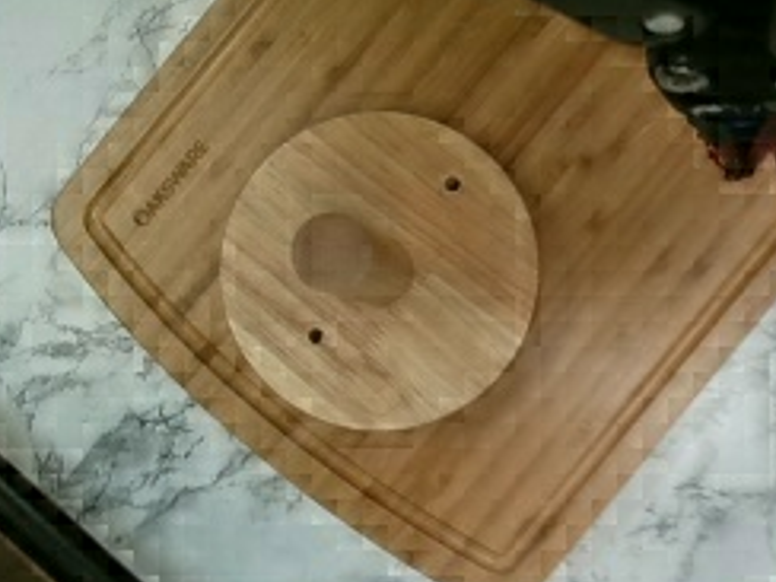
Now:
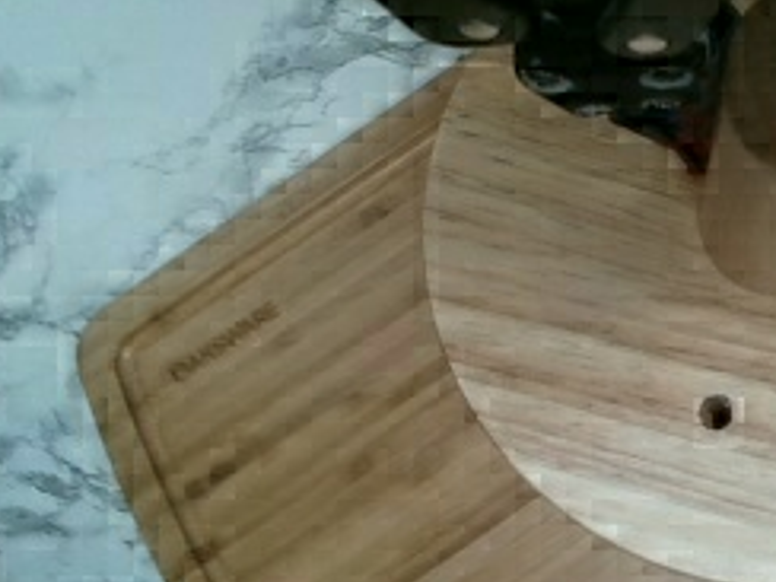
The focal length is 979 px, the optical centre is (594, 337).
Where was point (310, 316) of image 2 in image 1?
[234, 144]
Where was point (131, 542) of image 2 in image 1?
[143, 372]
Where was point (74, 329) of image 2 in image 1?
[42, 219]
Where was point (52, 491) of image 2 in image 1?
[63, 354]
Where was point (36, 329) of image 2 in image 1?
[9, 229]
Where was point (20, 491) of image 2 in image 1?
[37, 362]
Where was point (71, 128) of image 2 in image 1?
out of view
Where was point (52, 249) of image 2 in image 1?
[2, 161]
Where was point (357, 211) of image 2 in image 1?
[247, 50]
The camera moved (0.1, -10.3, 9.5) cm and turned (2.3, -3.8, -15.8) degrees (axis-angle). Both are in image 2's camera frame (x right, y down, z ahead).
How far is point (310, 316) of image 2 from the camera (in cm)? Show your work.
In image 1: (234, 144)
Lens distortion: small
With the camera's turn undone = (234, 144) rotated by (-2.3, 3.8, 15.8) degrees = (366, 108)
Disparity in y = 108 - 316 = -208 px
Pixels from centre = 108 - 337 = -229 px
Depth = (focal length · move down - pixels from centre · move ahead) / disparity = (979 · (-10.3) - (-229) · 9.5) / (-208) = (-10083.7 - (-2175.5)) / (-208) = -7908.2 / (-208) = 38.0 cm
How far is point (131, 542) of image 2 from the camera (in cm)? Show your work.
In image 1: (143, 372)
Lens distortion: small
With the camera's turn undone = (143, 372) rotated by (-2.3, 3.8, 15.8) degrees = (221, 297)
Disparity in y = 297 - 542 = -245 px
Pixels from centre = 297 - 337 = -40 px
Depth = (focal length · move down - pixels from centre · move ahead) / disparity = (979 · (-10.3) - (-40) · 9.5) / (-245) = (-10083.7 - (-380)) / (-245) = -9703.7 / (-245) = 39.6 cm
